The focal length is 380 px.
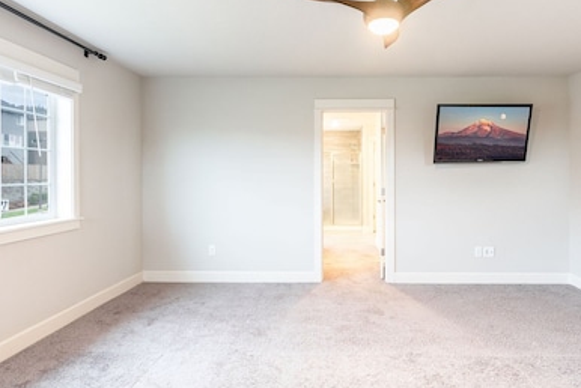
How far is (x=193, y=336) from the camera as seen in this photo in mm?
3032

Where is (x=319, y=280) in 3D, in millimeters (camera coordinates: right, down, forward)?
(370, 1007, 4428)

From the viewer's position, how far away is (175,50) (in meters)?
3.54

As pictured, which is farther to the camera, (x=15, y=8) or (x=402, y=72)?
(x=402, y=72)

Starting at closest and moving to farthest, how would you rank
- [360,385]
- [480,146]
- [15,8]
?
[360,385]
[15,8]
[480,146]

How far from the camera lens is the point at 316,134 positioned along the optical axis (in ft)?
14.2

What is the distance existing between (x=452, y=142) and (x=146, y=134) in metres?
3.52

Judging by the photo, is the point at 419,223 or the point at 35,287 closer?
the point at 35,287

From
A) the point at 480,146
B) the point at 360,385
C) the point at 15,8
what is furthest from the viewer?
the point at 480,146

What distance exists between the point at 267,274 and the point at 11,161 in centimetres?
261

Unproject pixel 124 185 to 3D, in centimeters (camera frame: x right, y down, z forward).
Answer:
(-175, -10, 424)

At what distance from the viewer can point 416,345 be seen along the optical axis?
2.72 metres

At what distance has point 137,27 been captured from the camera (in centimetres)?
304

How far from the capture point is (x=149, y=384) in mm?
2367

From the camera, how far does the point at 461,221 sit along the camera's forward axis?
13.9ft

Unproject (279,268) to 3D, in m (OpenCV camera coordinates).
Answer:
(-0.10, 0.87, 4.47)

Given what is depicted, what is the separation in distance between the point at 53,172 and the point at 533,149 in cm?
487

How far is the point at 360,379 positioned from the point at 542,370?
1172 mm

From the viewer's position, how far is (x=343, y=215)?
8752 mm

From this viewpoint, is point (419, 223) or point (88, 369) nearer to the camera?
point (88, 369)

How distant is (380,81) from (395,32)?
218 cm

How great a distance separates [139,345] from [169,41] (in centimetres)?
245

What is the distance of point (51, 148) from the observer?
3365mm
